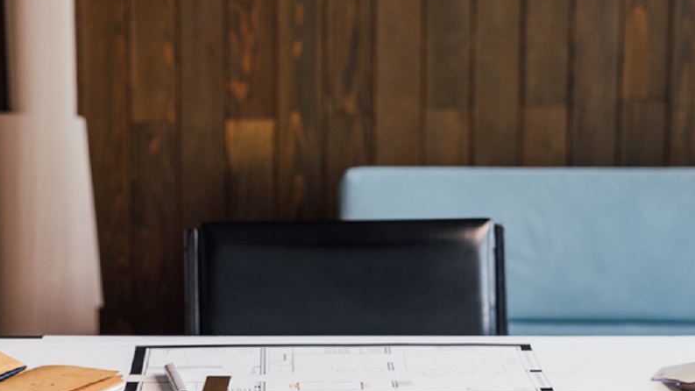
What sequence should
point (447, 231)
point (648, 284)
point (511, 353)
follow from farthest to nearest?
point (648, 284)
point (447, 231)
point (511, 353)

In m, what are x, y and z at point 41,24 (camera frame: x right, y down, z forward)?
(-0.79, -0.44, 2.83)

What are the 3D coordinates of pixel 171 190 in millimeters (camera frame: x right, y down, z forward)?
(-500, -14, 3106)

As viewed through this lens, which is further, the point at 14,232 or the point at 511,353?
the point at 14,232

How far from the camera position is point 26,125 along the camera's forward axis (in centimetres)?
281

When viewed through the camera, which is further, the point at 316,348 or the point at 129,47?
the point at 129,47

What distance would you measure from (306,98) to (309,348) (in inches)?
65.6

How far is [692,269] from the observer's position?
2776 mm

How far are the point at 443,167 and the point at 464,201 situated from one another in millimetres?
195

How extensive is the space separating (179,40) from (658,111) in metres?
1.35

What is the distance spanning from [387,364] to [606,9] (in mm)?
1929

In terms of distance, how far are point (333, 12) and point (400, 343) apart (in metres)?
1.71

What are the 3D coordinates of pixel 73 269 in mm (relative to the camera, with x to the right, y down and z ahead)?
(-724, 195, 2870)

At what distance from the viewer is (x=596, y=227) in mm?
2790

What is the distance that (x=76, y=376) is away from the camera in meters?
1.30

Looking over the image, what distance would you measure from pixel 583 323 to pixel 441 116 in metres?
0.71

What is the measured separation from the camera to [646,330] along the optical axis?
2762 millimetres

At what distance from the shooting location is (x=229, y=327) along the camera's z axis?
169 centimetres

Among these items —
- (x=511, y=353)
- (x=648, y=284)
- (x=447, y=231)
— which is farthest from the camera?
(x=648, y=284)

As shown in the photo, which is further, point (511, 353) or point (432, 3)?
point (432, 3)

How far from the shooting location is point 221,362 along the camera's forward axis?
4.66 feet

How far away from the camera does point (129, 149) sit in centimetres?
309

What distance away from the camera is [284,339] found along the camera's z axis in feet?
5.07
